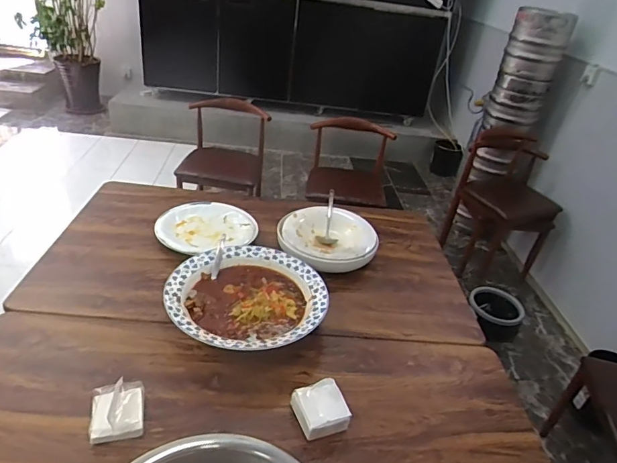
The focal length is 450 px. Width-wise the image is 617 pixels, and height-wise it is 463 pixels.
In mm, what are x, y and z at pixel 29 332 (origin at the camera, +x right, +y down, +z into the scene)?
(-614, 222, 979)

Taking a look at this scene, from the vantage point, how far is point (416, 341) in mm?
1118

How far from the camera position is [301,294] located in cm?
112.7

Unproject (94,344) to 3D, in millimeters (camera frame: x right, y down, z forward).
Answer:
(-476, 251, 989)

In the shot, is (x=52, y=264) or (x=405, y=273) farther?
(x=405, y=273)

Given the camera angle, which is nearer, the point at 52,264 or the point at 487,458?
the point at 487,458

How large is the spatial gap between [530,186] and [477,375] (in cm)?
193.2

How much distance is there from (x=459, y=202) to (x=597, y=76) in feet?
3.194

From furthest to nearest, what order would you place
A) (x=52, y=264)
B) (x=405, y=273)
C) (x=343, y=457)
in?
1. (x=405, y=273)
2. (x=52, y=264)
3. (x=343, y=457)

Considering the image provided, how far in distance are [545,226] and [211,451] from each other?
230.1cm

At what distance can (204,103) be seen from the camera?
245.7 centimetres

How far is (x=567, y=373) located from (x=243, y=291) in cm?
172.6

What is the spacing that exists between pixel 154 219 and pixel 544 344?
1869mm

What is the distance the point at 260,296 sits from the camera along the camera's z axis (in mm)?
1097

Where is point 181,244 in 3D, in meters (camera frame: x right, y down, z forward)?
(-0.361, 0.037, 1.266)

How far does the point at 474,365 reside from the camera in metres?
1.059

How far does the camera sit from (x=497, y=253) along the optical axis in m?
2.691

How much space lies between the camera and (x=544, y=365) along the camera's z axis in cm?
205.1

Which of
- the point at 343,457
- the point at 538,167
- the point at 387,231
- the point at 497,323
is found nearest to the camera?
the point at 343,457

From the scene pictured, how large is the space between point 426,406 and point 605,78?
7.346ft

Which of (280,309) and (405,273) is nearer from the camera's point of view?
(280,309)

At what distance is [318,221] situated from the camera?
142.6 cm

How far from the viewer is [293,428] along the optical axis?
86.4cm
